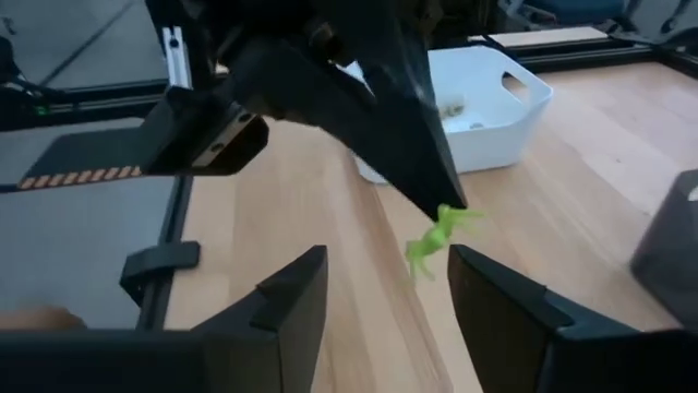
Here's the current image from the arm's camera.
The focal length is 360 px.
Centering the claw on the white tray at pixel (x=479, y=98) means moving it 15.1 centimetres right and 1.7 centimetres up.
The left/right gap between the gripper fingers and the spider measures 1.9 centimetres right.
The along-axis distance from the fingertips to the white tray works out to 36.3 centimetres.
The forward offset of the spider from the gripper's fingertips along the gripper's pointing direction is 0.9 centimetres.
